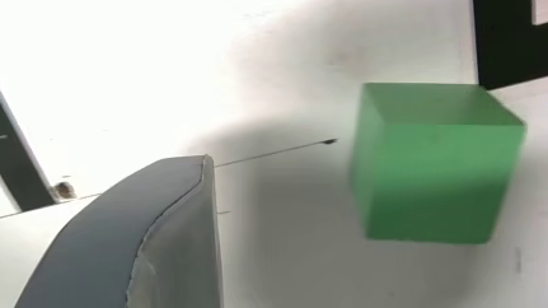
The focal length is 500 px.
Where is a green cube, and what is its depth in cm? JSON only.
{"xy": [435, 152], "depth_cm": 14.1}
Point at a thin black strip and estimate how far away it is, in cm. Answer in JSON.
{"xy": [23, 186], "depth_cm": 21.4}
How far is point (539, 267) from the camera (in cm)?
20.2
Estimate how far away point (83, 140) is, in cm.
19.9
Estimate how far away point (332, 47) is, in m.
0.17
